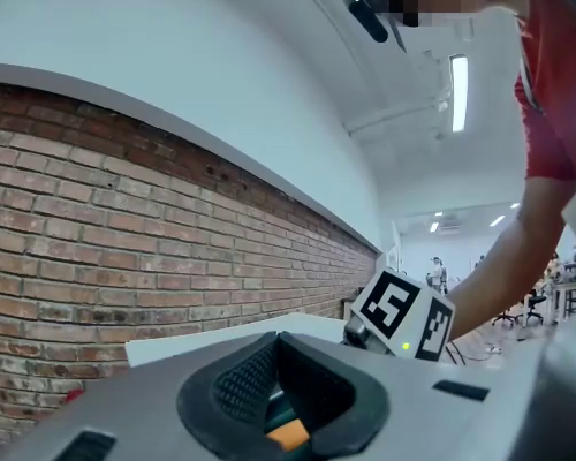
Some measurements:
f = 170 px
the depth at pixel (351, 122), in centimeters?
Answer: I'd estimate 215.3 centimeters.
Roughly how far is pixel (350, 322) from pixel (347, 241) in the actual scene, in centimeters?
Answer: 191.3 centimeters or so.
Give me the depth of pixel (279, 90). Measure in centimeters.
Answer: Roughly 101.8 centimeters.
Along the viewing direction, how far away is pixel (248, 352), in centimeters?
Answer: Its depth is about 7.1 centimeters.
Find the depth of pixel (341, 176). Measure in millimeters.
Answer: Roughly 1673 millimeters from the viewpoint.
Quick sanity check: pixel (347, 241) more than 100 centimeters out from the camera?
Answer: Yep
